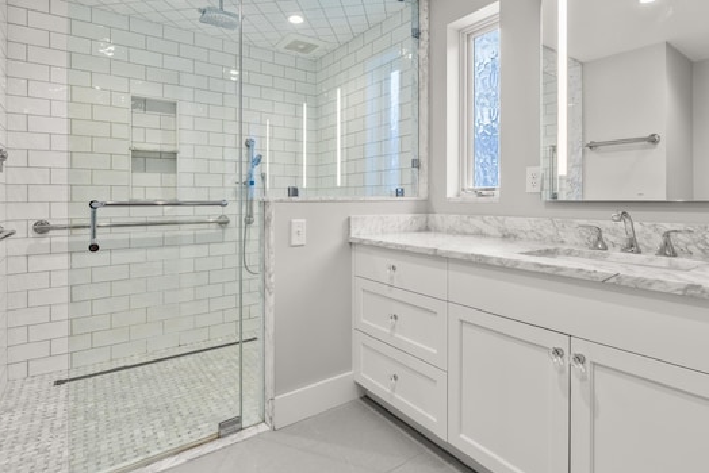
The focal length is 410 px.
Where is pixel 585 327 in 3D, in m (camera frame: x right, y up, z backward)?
(0.65, -0.26, -1.15)

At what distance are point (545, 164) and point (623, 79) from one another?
43cm

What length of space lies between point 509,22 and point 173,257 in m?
1.99

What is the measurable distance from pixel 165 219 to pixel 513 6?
196cm

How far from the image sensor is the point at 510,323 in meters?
1.35

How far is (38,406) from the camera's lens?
2106 millimetres

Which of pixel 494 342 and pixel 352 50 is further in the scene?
pixel 352 50

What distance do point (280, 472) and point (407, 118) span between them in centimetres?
196

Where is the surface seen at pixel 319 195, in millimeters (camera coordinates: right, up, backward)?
(-177, 211, -2078)

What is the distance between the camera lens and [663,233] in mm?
1510

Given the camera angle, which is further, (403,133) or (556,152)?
(403,133)

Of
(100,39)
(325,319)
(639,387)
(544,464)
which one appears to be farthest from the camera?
(325,319)

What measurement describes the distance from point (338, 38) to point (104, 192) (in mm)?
1457

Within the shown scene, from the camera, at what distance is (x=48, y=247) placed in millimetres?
2439

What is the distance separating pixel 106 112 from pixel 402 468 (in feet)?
6.27

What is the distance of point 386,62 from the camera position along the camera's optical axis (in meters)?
2.38

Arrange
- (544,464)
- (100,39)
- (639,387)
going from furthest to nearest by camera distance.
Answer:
(100,39)
(544,464)
(639,387)

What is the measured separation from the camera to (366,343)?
2068mm

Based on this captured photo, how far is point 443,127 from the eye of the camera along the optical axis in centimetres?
239

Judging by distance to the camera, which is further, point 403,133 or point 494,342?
point 403,133

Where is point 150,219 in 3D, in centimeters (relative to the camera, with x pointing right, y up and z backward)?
(-92, 8, -183)

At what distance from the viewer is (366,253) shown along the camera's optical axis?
2.04 metres

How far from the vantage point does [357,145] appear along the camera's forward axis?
7.60ft
